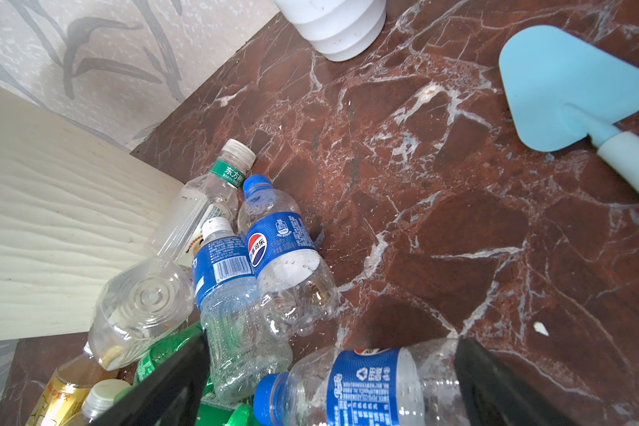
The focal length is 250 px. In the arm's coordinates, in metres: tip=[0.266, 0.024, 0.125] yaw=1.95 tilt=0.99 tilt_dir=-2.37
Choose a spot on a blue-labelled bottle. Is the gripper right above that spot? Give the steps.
Blue-labelled bottle: at (366, 386)
Spot straight below the gripper: (404, 335)
Gap right in the picture ≈ -0.009 m
Gap up in the picture ≈ -0.021 m
Picture right, in the arm's axes = (cos(yaw), sin(yaw)) = (cos(1.95), sin(1.95)) = (-0.370, 0.929)
Picture up, in the arm's axes = (-sin(yaw), cos(yaw)) = (-0.929, -0.370)
Move = gap right * picture right + gap up * picture up = -0.009 * (-0.370, 0.929) + (-0.021) * (-0.929, -0.370) = (0.023, -0.001) m
Goal = tip + move = (0.266, 0.024) + (0.023, -0.001) = (0.289, 0.023) m
Length of the move = sqrt(0.023^2 + (-0.001)^2) = 0.023 m
Lined up (within 0.02 m)? 0.023 >= 0.02, so no
